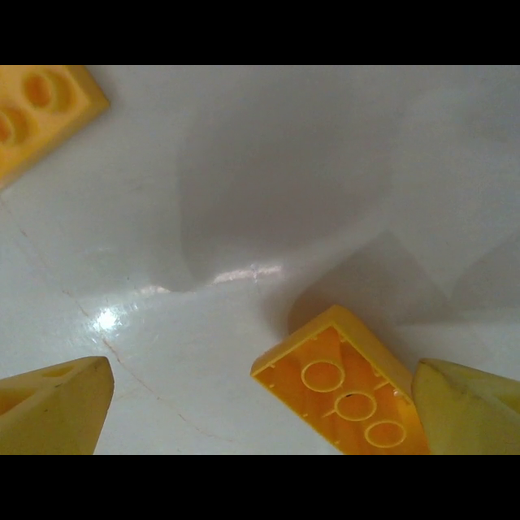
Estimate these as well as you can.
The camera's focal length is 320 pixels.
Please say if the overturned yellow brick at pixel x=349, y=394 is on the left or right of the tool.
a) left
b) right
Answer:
b
